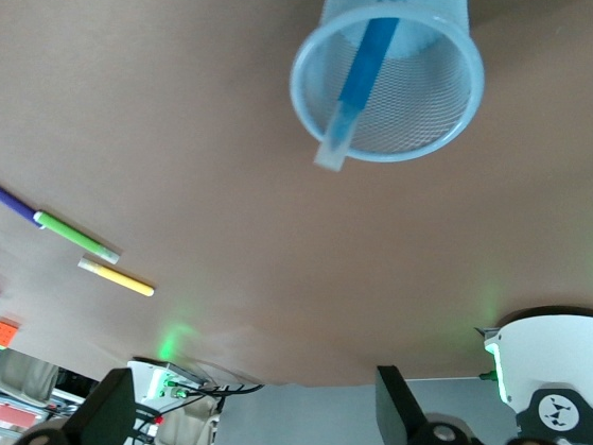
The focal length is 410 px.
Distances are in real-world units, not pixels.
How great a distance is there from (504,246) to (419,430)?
14.64 inches

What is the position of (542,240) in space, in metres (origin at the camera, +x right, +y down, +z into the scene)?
(0.243, 0.018, 0.411)

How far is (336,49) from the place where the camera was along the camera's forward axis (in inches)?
9.62

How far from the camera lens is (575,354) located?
1.558ft

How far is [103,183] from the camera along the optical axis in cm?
47.9

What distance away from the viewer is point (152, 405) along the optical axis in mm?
1148

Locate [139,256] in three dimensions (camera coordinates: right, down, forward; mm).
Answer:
(-241, 52, 620)

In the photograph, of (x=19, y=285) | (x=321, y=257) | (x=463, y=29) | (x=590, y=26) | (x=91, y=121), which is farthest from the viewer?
(x=19, y=285)

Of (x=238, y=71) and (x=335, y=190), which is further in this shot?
(x=335, y=190)

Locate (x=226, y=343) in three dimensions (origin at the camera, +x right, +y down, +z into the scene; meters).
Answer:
(-0.153, 0.264, 0.890)

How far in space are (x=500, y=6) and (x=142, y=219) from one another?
1.461ft

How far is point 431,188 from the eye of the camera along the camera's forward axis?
15.09 inches

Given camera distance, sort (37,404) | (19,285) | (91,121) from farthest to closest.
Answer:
1. (37,404)
2. (19,285)
3. (91,121)

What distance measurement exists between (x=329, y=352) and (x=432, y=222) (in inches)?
18.07

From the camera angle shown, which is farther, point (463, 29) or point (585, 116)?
point (585, 116)

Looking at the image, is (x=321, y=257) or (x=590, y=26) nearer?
(x=590, y=26)

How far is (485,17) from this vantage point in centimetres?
25.4

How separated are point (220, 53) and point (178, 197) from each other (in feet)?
0.678

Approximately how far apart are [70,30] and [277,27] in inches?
6.62

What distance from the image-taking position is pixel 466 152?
1.118 ft

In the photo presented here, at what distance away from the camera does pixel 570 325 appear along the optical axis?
489 mm

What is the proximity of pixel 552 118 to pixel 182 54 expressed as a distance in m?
0.279

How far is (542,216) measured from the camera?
1.259ft
